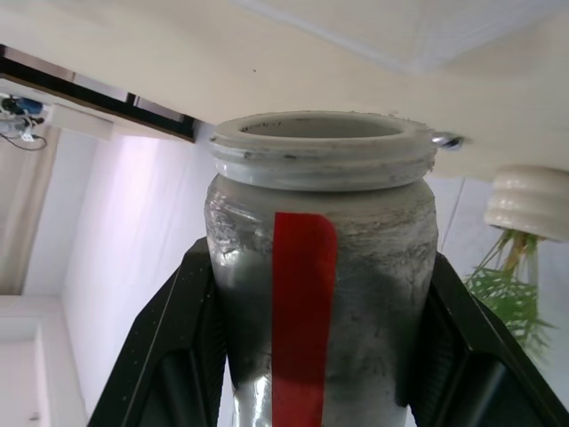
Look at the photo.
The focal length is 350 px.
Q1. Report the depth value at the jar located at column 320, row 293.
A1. 0.058 m

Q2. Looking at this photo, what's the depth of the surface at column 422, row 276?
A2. 0.063 m

